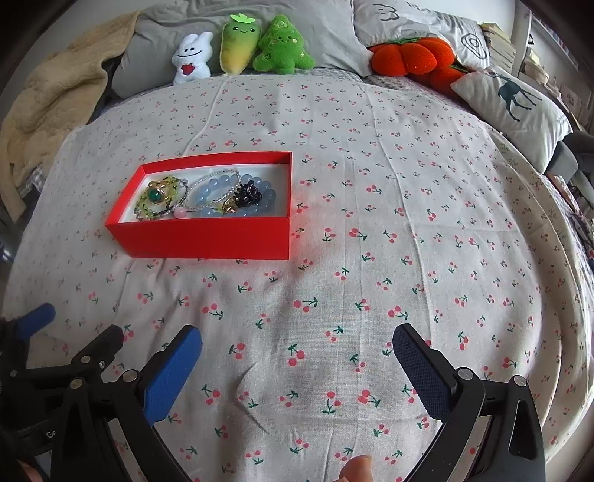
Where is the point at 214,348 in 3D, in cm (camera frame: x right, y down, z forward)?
(-6.7, 7.0, 16.4)

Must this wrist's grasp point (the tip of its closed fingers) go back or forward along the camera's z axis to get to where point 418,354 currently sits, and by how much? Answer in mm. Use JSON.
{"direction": "back", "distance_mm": 52}

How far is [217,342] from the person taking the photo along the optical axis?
6.58 inches

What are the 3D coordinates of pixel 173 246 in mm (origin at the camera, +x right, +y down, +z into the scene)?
(-114, -13, 188)

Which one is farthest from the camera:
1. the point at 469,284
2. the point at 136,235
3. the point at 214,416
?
the point at 469,284

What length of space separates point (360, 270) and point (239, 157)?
0.534 ft

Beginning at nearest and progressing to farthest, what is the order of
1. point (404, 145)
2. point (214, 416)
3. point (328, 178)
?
point (214, 416)
point (328, 178)
point (404, 145)

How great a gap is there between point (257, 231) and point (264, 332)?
79 millimetres

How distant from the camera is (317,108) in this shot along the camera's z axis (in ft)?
1.11

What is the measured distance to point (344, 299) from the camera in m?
0.18

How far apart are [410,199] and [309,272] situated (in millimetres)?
163

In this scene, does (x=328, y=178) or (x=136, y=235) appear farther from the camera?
(x=328, y=178)

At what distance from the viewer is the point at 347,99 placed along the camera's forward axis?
0.34 metres

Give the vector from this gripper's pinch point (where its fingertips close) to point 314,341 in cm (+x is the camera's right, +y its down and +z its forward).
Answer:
(1.1, 2.6, 4.0)

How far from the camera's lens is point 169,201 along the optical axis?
0.632ft

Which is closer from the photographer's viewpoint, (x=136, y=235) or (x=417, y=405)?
(x=417, y=405)

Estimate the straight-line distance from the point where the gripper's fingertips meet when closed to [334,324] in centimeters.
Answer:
5.5

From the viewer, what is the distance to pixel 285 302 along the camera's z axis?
18.5 centimetres

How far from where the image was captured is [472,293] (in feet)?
0.62

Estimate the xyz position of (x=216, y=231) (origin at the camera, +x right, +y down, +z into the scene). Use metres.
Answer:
(-0.064, -0.023, 0.172)

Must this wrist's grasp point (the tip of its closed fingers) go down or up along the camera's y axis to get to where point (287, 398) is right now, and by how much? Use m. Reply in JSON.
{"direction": "down", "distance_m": 0.061}

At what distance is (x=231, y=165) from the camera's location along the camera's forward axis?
0.22 m

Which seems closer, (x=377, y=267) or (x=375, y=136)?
(x=377, y=267)

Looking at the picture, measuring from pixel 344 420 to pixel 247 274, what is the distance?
143 mm

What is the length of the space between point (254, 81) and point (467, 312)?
0.52 meters

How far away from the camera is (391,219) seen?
232mm

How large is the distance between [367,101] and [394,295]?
38.0 cm
